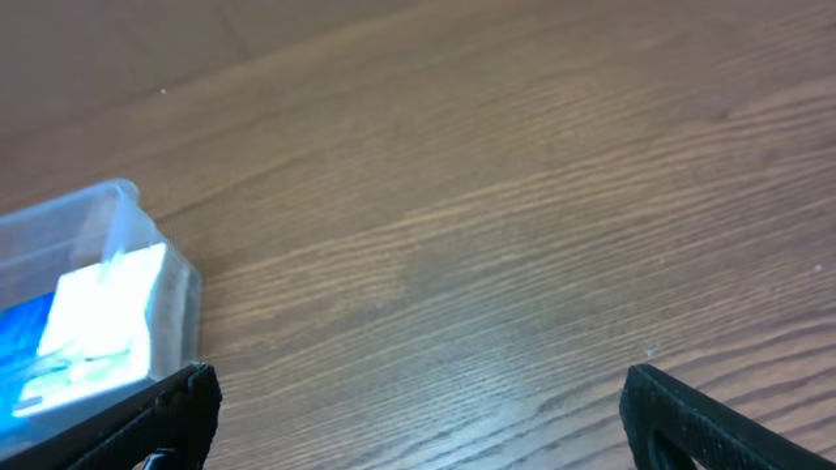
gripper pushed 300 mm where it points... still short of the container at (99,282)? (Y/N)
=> N
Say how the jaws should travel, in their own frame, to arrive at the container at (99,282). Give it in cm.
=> left 22.5 cm; down 8.5 cm; forward 18.4 cm
